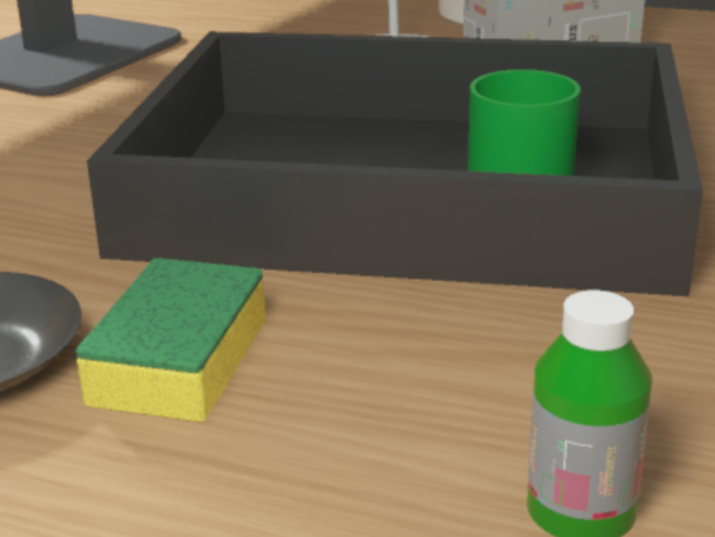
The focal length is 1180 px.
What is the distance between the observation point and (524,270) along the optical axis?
77.2cm

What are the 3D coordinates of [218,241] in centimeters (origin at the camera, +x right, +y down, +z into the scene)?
(-9.5, -1.8, 80.0)

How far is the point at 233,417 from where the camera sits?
65.2 centimetres

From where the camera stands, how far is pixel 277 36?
1.030m

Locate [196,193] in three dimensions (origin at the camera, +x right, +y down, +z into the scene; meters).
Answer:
(-0.108, -0.050, 0.786)

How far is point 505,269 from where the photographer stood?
30.46 inches

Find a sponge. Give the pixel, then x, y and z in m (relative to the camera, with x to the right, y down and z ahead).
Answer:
(172, 340), at (-0.103, 0.040, 0.652)

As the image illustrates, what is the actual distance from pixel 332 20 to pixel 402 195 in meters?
0.619

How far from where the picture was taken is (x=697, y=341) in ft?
2.340

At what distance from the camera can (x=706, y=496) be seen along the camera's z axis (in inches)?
23.11

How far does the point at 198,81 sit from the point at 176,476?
1.515ft

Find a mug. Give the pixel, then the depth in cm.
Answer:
(524,127), 80.5 cm

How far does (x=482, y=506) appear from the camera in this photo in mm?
582

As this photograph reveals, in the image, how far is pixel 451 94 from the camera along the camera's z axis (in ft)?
3.364

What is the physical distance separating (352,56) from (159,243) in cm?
30.3

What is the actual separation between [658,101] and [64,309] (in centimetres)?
48.5
